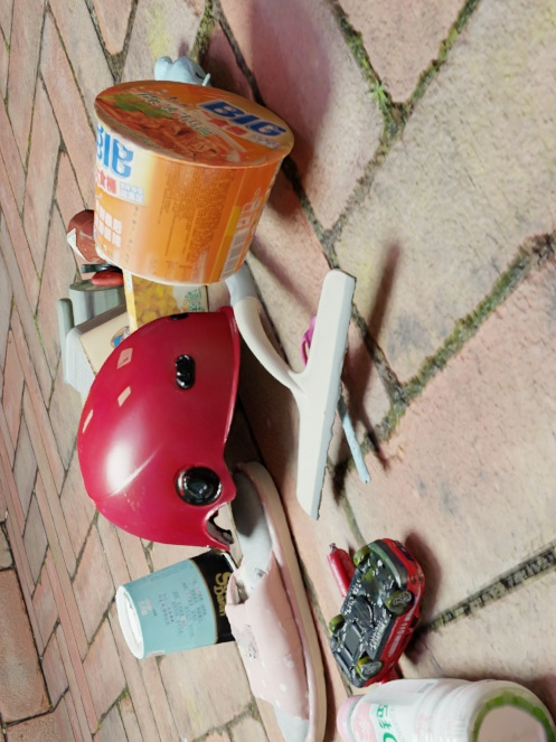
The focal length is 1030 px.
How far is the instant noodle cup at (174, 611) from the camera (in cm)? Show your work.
Edges: (115, 597), (232, 572)
Real size: about 12.9 cm
Apparent size = sqrt((232 - 115)^2 + (597 - 572)^2) = 120 px
Distance from the camera = focal length * real size / apparent size = 1030 * 12.9 / 120 = 110.7 cm
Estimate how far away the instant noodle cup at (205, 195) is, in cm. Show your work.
Edges: (192, 83), (192, 286)
Real size: about 15.5 cm
Apparent size = 286 - 83 = 203 px
Distance from the camera = focal length * real size / apparent size = 1030 * 15.5 / 203 = 78.6 cm
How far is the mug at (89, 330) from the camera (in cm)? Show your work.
Edges: (77, 280), (85, 397)
Real size: about 14.1 cm
Apparent size = sqrt((85 - 77)^2 + (397 - 280)^2) = 117 px
Distance from the camera = focal length * real size / apparent size = 1030 * 14.1 / 117 = 124.1 cm
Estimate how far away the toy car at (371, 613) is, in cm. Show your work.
Edges: (379, 538), (379, 683)
Real size: about 10.4 cm
Apparent size = 683 - 538 = 145 px
Distance from the camera = focal length * real size / apparent size = 1030 * 10.4 / 145 = 73.9 cm
